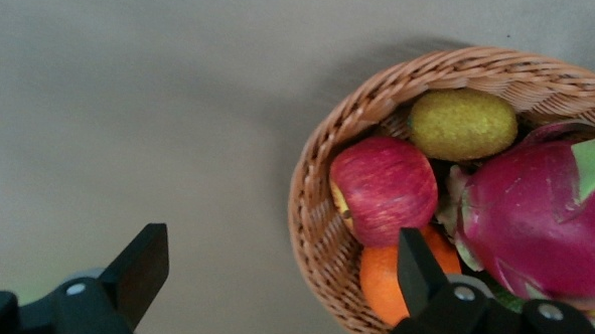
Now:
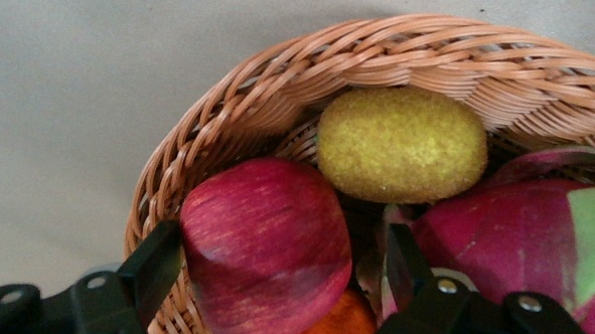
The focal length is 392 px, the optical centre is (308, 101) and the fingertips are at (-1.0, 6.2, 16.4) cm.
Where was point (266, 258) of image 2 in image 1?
[393, 188]
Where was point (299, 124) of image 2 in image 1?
[389, 116]
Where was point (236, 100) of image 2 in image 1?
[367, 101]
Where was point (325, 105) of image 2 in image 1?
[412, 101]
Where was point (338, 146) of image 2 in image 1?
[428, 125]
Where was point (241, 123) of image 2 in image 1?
[368, 115]
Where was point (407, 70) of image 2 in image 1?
[466, 79]
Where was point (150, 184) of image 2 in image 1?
[310, 154]
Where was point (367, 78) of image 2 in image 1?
[441, 85]
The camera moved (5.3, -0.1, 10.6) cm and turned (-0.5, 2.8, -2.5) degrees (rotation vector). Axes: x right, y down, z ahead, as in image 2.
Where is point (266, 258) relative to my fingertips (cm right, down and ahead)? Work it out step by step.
In image 1: (393, 188)
Lens distortion: small
Corrected for the turn = (393, 188) rotated by (0.5, -2.8, 2.5) degrees = (369, 187)
Shift in x = 369 − 266 = 103 px
Pixels from centre = 369 − 308 = 61 px
Depth = (focal length × move right − pixels from centre × move ahead) ÷ shift = (392 × 5.3 − 61 × 10.6) ÷ 103 = (2077.6 − 646.6) ÷ 103 = 1431 ÷ 103 = 13.9 cm
Right of the camera = (x − centre x) × depth ÷ focal length = (266 − 308) × 13.9 ÷ 392 = -1.5 cm
Down from the camera = (y − centre y) × depth ÷ focal length = (258 − 101) × 13.9 ÷ 392 = 5.6 cm
From the fingertips = (right, down, depth) − fingertips = (-1.5, 5.6, 13.9) − (-1.0, 6.2, 16.4) = (-0.5, -0.6, -2.5) cm
Between the fingers? yes
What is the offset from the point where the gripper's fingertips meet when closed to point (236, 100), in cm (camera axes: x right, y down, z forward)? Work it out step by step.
In image 1: (367, 101)
Lens distortion: small
Corrected for the turn = (367, 101) rotated by (0.5, -2.8, 2.5) degrees = (348, 100)
Shift in x = 348 − 236 = 112 px
Pixels from centre = 348 − 308 = 40 px
Depth = (focal length × move right − pixels from centre × move ahead) ÷ shift = (392 × 5.3 − 40 × 10.6) ÷ 112 = (2077.6 − 424) ÷ 112 = 1653.6 ÷ 112 = 14.8 cm
Right of the camera = (x − centre x) × depth ÷ focal length = (236 − 308) × 14.8 ÷ 392 = -2.7 cm
Down from the camera = (y − centre y) × depth ÷ focal length = (100 − 101) × 14.8 ÷ 392 = 0.0 cm
From the fingertips = (right, down, depth) − fingertips = (-2.7, 0.0, 14.8) − (-1.0, 6.2, 16.4) = (-1.7, -6.2, -1.6) cm
Between the fingers? no
